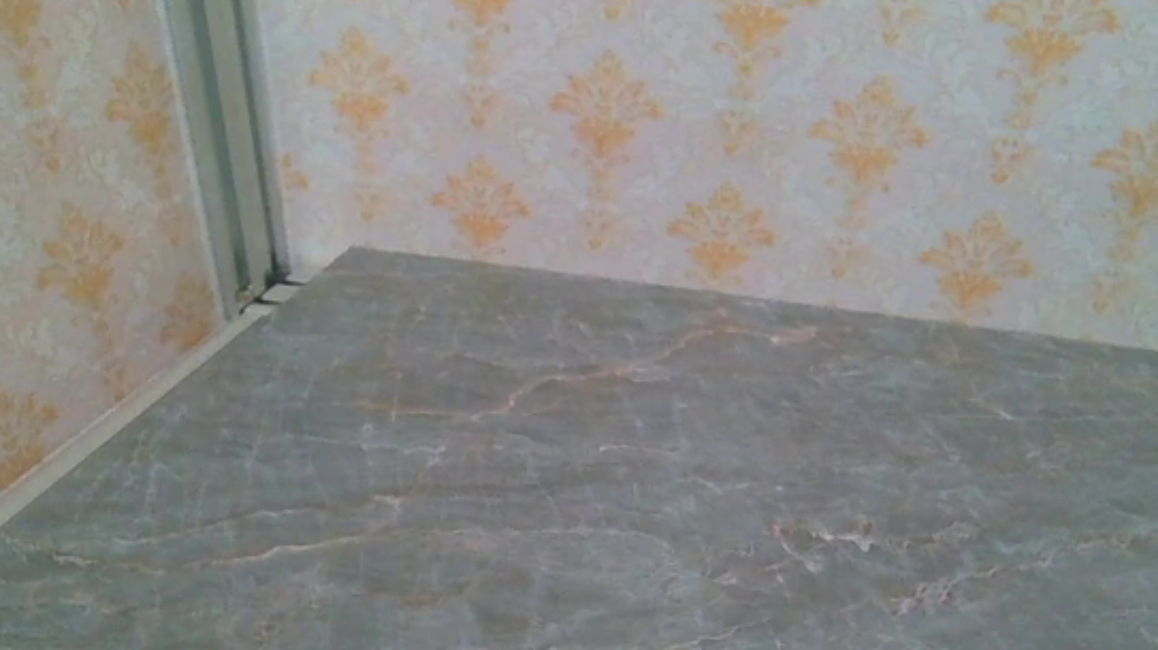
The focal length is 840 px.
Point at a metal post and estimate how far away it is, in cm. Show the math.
Position in the image: (227, 103)
Opposite edges: (183, 122), (264, 112)
Apparent size = √((264 − 183)² + (122 − 112)²) = 82 px
Real size ≈ 4.4 cm
Depth = focal length × real size / apparent size = 840 × 4.4 / 82 = 45.1 cm
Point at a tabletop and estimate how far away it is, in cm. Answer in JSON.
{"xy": [621, 561], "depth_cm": 29.4}
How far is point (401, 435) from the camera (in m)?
0.351
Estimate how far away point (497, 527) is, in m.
0.305
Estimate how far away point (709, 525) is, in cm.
31.3
